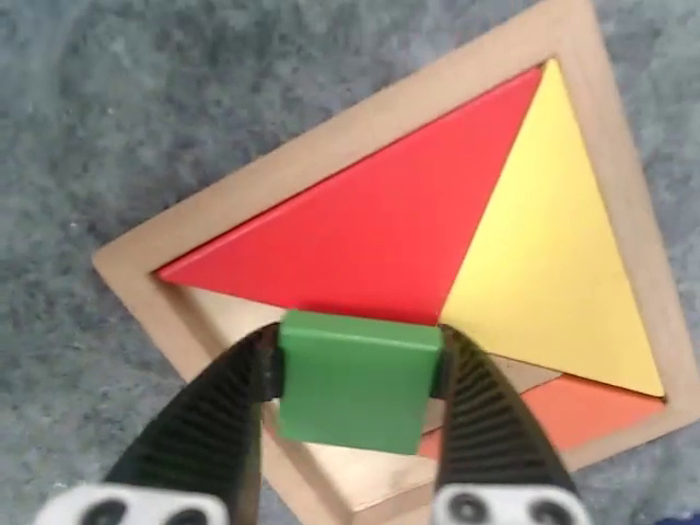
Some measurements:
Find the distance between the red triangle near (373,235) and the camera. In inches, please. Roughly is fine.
Maybe 5in.

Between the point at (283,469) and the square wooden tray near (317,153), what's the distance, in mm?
Around 91mm, point to point.

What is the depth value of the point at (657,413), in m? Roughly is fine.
About 0.14m from the camera.

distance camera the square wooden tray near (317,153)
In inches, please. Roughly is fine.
About 4in from the camera.

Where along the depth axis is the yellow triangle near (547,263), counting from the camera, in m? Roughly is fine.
Somewhere near 0.12m.

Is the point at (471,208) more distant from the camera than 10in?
Nope.

